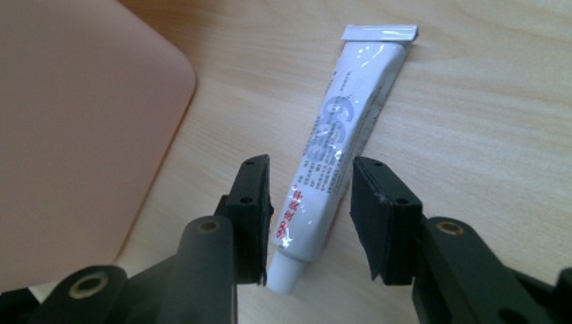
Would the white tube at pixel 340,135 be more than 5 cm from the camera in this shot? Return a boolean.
true
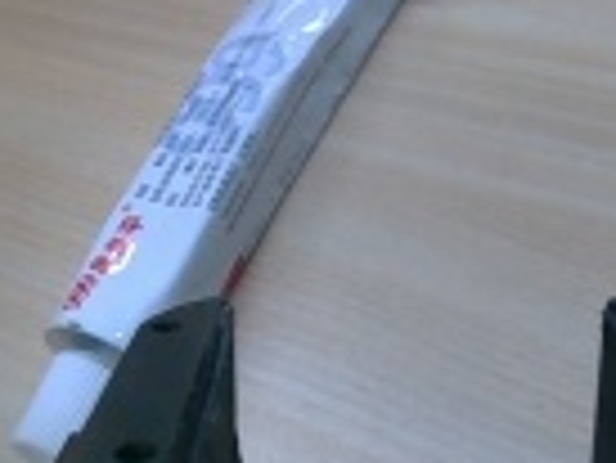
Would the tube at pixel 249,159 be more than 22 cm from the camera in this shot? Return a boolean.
false
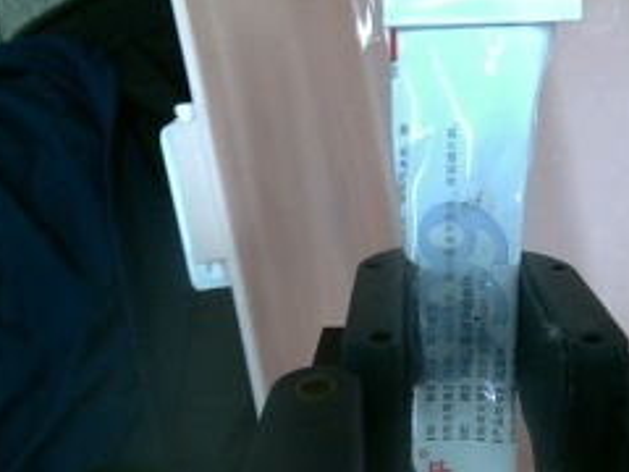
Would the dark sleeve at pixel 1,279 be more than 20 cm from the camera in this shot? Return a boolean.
true
